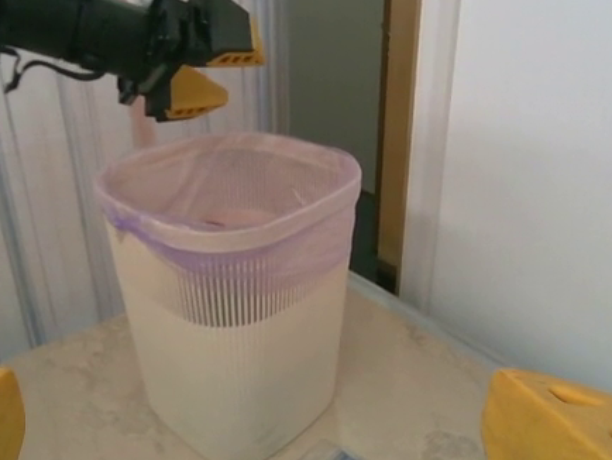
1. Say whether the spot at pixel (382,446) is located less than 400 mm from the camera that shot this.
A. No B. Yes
A. No
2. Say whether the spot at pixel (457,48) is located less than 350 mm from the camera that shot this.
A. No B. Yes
A. No
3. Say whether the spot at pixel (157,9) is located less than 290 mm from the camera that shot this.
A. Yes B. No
B. No
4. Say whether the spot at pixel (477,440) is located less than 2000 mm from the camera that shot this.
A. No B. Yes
B. Yes
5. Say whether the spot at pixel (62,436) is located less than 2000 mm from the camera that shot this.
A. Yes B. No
A. Yes
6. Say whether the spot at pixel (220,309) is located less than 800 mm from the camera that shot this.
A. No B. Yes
B. Yes
